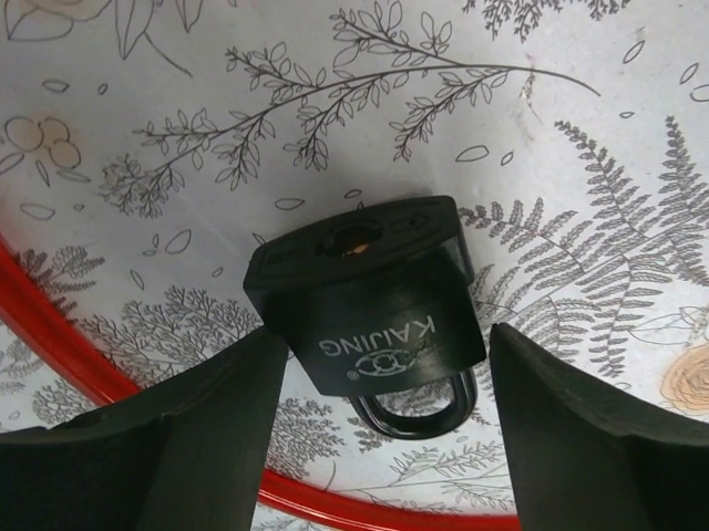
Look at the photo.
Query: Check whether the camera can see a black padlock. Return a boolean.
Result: True
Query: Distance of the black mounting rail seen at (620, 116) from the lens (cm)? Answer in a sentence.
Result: This photo doesn't show any black mounting rail.
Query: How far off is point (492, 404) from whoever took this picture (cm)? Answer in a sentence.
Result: From the look of it, point (492, 404) is 17.5 cm from the camera.
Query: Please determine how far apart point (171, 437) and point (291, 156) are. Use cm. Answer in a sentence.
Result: The distance from point (171, 437) to point (291, 156) is 7.6 cm.
